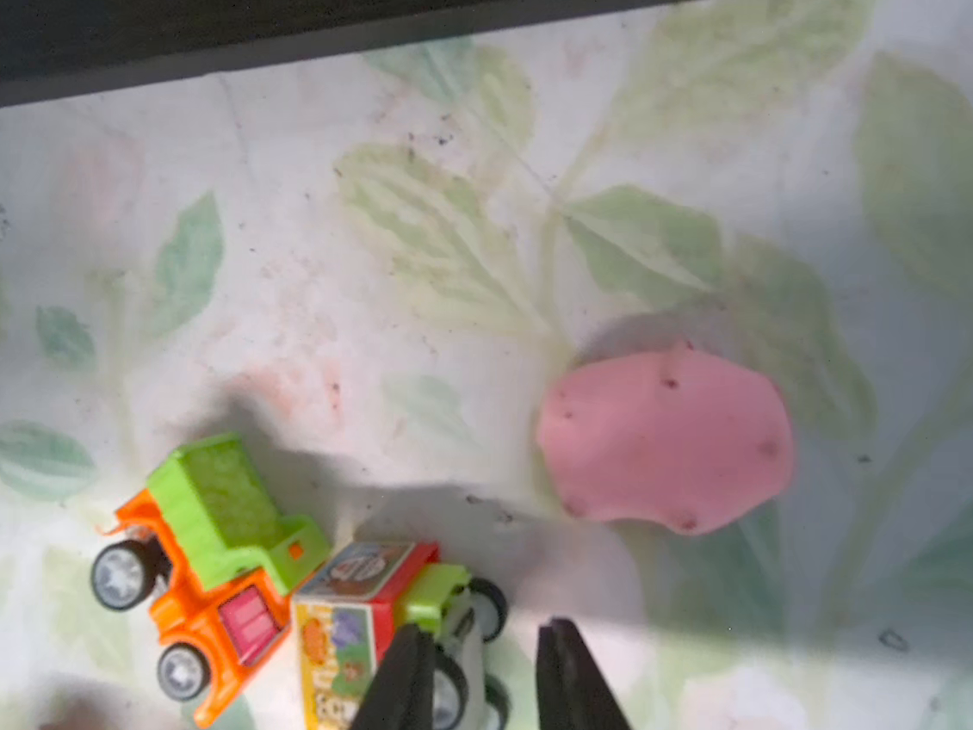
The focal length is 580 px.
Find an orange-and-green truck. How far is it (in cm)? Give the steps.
Location: (207, 544)
Edges: (133, 498), (279, 641)
Span in pixels = sqrt((279 - 133)**2 + (641 - 498)**2) = 204 px
Actual span ~ 4.3 cm
Distance = focal length * actual span / span in pixels = 580 * 4.3 / 204 = 12.2 cm
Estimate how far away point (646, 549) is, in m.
0.129
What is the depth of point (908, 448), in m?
0.119
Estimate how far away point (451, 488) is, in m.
0.137
